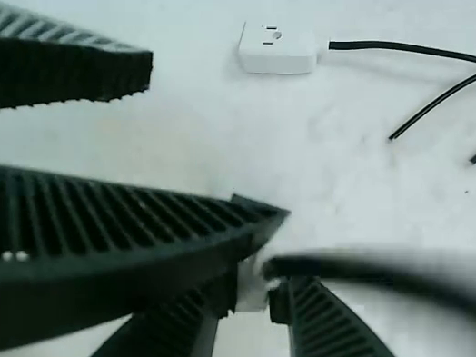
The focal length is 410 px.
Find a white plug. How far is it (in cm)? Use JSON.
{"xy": [272, 49], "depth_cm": 26.1}
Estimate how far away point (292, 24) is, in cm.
28.7
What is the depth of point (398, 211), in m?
0.222
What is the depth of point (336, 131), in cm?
25.0
